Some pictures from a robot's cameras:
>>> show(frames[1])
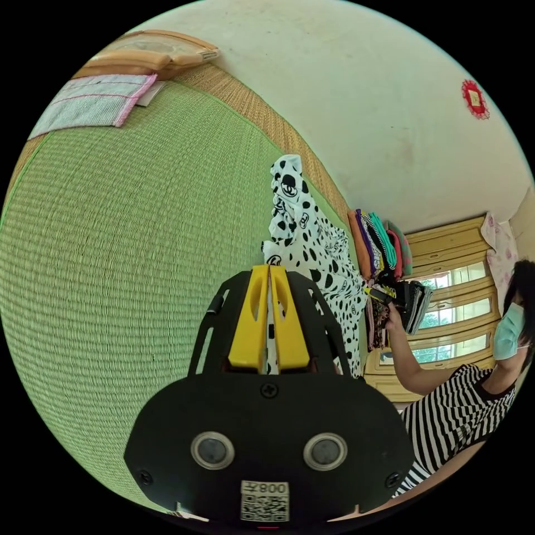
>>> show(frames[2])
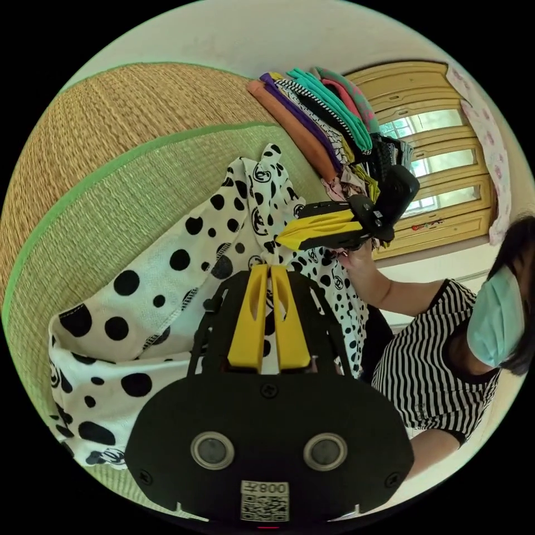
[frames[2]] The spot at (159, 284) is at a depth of 13.0 cm.
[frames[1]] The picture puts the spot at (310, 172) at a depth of 59.1 cm.
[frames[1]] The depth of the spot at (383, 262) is 90.0 cm.
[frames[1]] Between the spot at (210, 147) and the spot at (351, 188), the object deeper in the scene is the spot at (351, 188).
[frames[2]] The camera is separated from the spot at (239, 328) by 7.6 cm.
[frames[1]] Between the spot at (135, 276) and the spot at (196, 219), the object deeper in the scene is the spot at (196, 219).
